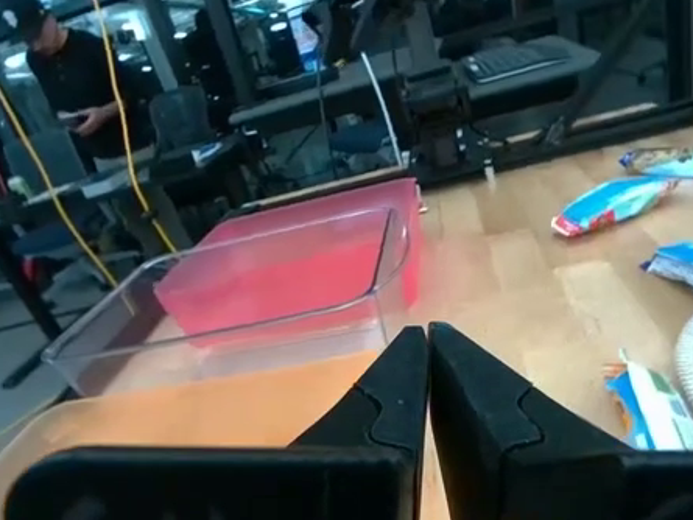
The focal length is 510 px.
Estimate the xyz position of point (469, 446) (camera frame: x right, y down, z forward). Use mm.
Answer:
(18, 27, 73)

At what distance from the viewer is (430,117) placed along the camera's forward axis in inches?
27.27

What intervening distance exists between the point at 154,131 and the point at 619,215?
7.899ft

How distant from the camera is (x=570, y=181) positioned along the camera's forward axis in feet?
2.071

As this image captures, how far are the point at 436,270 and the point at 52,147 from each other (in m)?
2.505

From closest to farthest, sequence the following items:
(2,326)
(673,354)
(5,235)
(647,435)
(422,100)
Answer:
(647,435) < (673,354) < (422,100) < (5,235) < (2,326)

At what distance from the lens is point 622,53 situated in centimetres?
67.4

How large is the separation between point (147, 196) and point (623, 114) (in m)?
1.542

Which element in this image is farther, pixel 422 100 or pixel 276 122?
pixel 276 122

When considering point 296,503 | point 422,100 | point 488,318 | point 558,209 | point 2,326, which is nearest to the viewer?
point 296,503

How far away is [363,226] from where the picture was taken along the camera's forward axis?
459 mm

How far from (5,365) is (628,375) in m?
2.575

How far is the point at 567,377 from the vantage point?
32.8cm

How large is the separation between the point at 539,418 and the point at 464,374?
0.017m

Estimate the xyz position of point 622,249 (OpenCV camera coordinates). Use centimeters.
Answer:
(25.5, -0.9, 44.7)

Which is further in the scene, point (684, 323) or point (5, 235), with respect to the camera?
point (5, 235)

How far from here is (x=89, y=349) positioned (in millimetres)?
377

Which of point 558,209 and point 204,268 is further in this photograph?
point 558,209

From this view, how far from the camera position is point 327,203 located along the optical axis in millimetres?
610

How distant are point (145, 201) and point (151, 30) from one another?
1.680m

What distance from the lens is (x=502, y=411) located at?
6.6 centimetres

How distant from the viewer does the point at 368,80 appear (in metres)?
1.040

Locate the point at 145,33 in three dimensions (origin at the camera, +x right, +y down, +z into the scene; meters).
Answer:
(-1.164, -1.322, 3.001)
